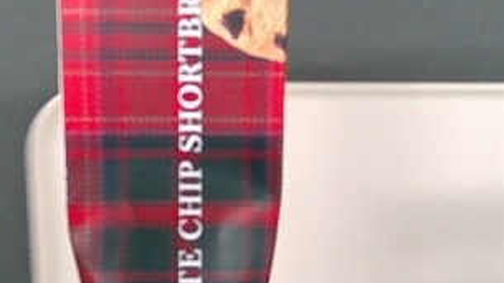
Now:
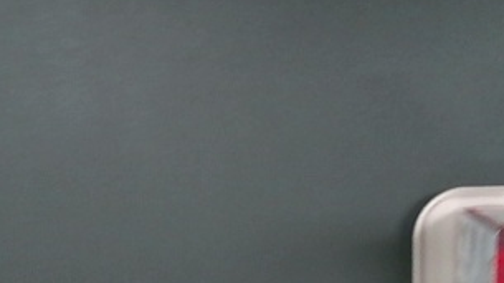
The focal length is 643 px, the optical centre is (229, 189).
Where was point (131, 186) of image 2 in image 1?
out of view
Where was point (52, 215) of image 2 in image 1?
out of view
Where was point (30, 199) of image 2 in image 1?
out of view
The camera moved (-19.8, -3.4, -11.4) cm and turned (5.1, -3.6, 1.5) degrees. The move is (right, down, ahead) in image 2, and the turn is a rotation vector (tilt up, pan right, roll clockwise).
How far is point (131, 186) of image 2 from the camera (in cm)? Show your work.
In image 1: out of view, so can't triangulate
Depth: about 46.6 cm
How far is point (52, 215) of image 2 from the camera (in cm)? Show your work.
In image 1: out of view, so can't triangulate
Depth: about 47.1 cm
